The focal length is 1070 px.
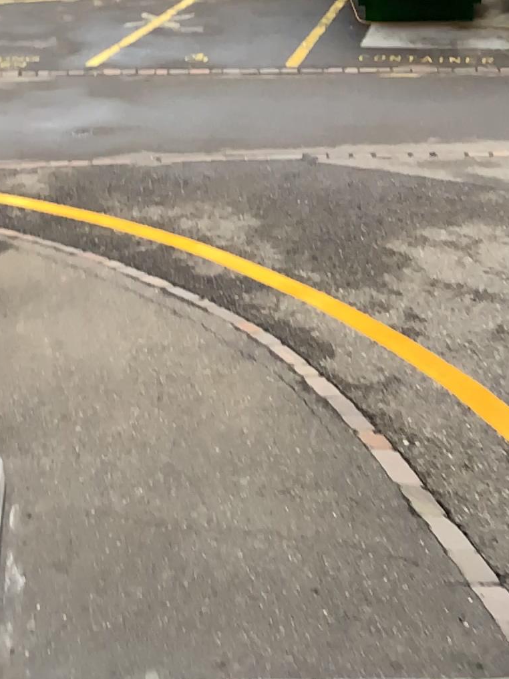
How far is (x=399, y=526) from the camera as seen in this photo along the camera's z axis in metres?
3.89

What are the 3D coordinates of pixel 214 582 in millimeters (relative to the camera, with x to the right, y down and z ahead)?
(-136, 790, 3585)

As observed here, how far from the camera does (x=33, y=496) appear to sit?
4.08m

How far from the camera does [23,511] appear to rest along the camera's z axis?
401 centimetres

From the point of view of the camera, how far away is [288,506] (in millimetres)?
4009

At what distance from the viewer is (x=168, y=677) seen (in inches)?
121

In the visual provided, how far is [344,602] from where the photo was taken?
3.50 m

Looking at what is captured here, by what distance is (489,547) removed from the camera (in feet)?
12.4

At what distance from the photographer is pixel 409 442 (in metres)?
4.44

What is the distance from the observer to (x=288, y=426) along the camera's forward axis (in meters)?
4.56
